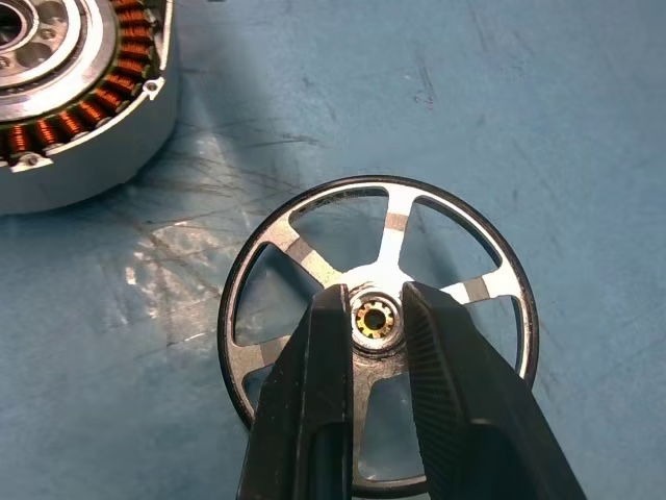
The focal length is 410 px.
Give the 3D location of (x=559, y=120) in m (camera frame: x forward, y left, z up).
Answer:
(0.184, -0.104, 0.061)

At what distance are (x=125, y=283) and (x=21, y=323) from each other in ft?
0.093

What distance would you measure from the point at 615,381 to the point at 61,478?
18.4cm

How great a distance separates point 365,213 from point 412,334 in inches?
2.67

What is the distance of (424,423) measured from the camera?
0.078 metres

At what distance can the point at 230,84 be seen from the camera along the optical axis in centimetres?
15.0

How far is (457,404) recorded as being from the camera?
0.062 metres

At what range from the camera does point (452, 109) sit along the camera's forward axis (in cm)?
17.2

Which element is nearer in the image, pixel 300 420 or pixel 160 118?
pixel 300 420

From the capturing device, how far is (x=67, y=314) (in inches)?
4.54

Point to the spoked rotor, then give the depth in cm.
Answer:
(377,331), 10.0 cm

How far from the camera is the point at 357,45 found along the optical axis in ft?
0.555

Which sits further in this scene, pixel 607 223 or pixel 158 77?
pixel 607 223

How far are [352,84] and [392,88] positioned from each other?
0.018 metres

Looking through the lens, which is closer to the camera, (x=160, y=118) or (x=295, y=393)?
(x=295, y=393)

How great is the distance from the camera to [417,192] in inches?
4.38

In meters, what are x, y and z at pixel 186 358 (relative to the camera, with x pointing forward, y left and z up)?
(0.119, 0.042, -0.031)

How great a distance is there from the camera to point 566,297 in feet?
0.515
